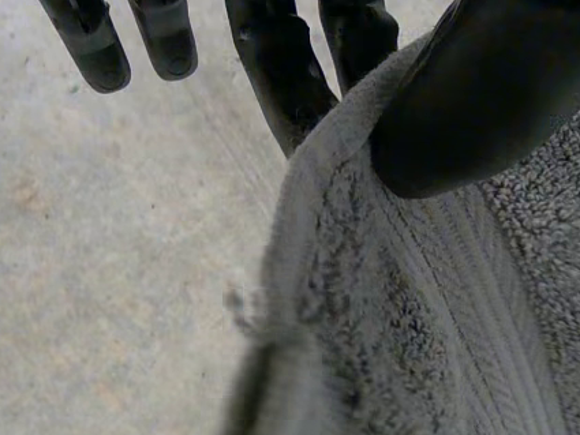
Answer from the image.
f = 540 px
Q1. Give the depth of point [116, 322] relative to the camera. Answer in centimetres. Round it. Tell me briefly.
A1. Estimated at 68 centimetres.

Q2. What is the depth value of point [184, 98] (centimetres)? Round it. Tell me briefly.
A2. 73 centimetres or so.

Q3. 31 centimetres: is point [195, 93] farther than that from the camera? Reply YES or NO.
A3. YES

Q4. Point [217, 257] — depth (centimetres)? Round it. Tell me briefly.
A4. I'd say 73 centimetres.

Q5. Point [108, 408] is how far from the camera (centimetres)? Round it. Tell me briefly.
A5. About 67 centimetres from the camera.

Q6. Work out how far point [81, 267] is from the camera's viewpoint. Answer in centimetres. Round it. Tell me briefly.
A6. 67 centimetres.

